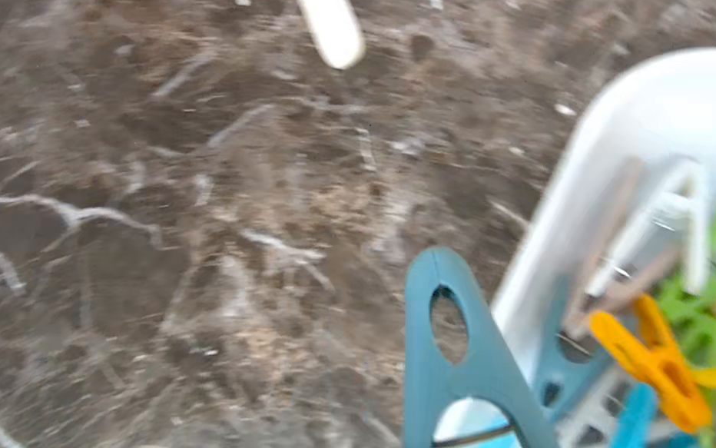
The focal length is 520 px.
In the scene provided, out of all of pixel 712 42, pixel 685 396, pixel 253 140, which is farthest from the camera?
pixel 253 140

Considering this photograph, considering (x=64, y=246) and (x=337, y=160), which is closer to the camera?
(x=337, y=160)

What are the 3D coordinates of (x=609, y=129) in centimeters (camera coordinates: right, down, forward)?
(9.3, -3.3, 18.0)

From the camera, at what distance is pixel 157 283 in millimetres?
290

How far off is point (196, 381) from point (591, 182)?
0.20 m

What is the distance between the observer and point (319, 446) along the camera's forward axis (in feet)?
0.79

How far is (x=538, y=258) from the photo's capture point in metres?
0.17

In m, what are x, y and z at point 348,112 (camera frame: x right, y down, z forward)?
(-0.004, -0.058, 0.284)

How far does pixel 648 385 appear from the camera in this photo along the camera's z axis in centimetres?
18.0

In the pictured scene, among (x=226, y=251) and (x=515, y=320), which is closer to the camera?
(x=515, y=320)

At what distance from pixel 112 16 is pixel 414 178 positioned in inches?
9.37

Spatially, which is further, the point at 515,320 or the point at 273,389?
the point at 273,389

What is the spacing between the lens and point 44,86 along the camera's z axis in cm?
35.6

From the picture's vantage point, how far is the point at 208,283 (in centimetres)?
28.1

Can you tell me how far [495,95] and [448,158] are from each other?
0.04m

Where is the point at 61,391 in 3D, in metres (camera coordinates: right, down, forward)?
(-0.151, 0.079, 0.290)

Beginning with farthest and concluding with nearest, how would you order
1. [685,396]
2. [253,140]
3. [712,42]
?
[253,140]
[712,42]
[685,396]

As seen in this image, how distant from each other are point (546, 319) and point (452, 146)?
94 mm

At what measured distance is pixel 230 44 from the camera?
320 mm

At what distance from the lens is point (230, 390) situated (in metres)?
0.26

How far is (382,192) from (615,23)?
0.15 meters

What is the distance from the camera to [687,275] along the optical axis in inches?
7.45

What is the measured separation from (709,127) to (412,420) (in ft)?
0.58
